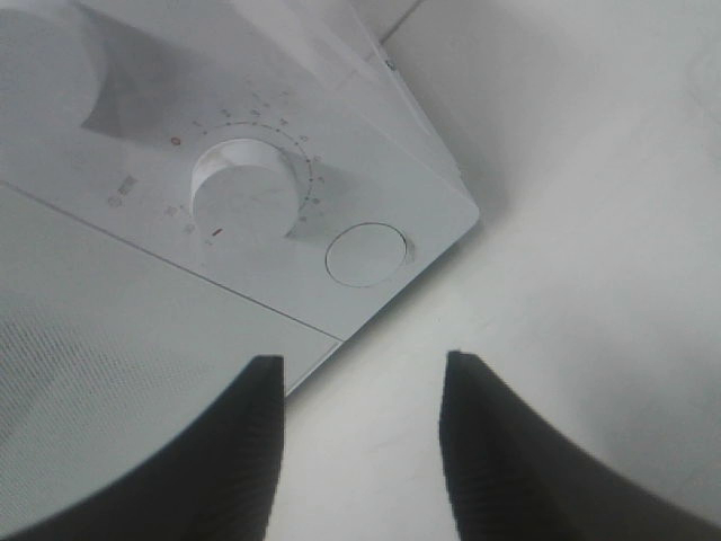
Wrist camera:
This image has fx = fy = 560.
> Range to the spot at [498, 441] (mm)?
83 mm.
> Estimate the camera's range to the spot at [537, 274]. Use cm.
22.6 cm.
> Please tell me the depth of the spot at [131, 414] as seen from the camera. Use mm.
267 mm.
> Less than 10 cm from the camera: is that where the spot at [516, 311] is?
No.
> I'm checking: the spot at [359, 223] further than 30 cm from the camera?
No.
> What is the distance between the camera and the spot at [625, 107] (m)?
0.237 m.
